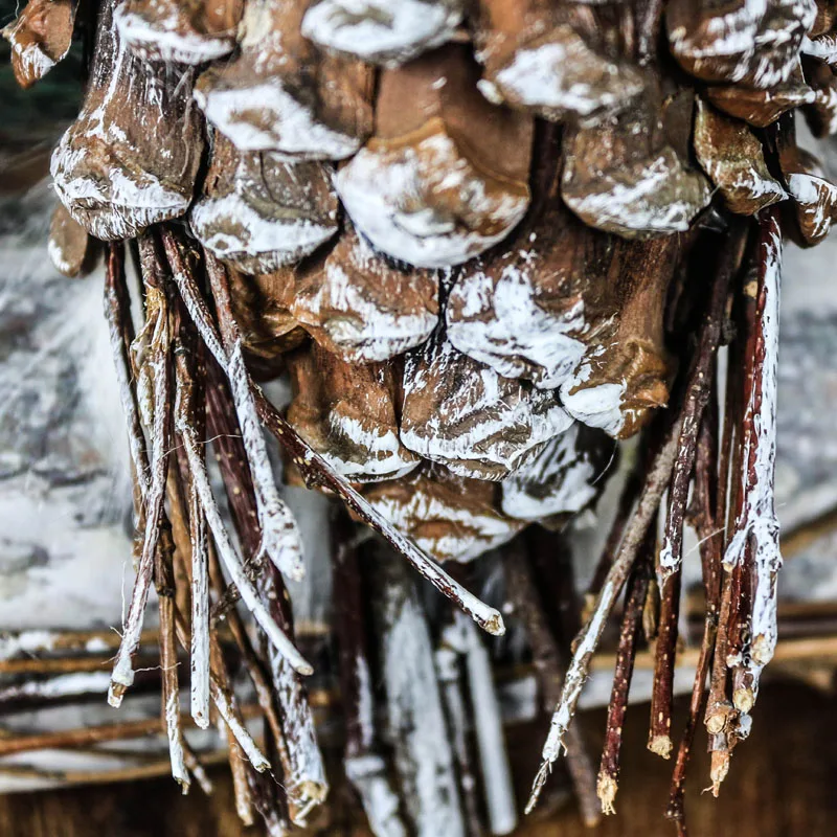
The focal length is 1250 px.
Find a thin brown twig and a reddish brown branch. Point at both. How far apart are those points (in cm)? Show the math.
Thin brown twig: pixel (713, 593), depth ~ 18.7 cm
Reddish brown branch: pixel (307, 452), depth ~ 17.1 cm
Offset in the image plane ~ 6.3 cm
Depth offset = 18.7 - 17.1 = 1.6 cm
Straight-line distance = sqrt(offset in the image plane**2 + depth offset**2) = sqrt(6.3**2 + 1.6**2) = 6.5 cm
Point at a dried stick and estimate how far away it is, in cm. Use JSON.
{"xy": [762, 451], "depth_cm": 17.3}
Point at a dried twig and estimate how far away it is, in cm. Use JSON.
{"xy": [158, 432], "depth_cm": 16.9}
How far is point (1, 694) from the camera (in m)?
0.221
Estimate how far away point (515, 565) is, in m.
0.229
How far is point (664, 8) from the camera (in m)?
0.152
